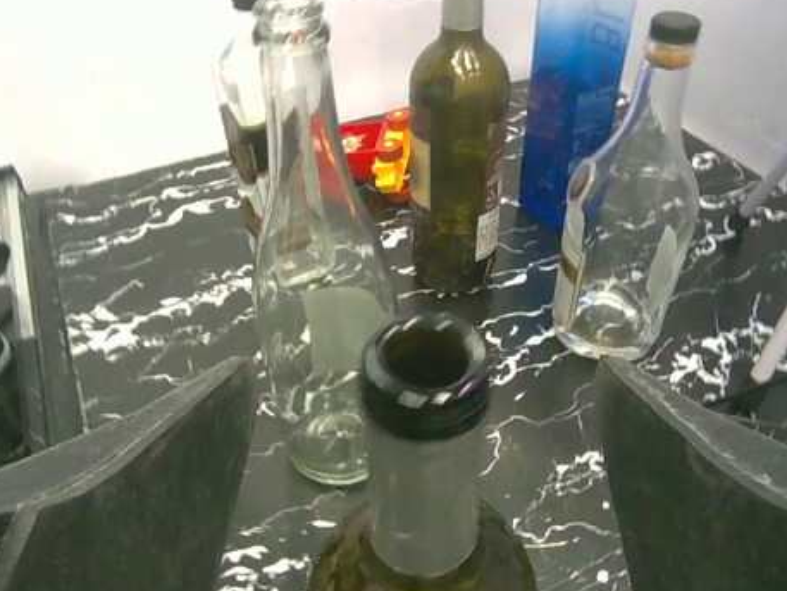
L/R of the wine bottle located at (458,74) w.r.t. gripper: Right.
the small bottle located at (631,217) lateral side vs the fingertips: Right.
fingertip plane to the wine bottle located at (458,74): 33.1 cm.
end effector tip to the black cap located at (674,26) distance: 32.4 cm.
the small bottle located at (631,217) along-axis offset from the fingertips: 23.8 cm.
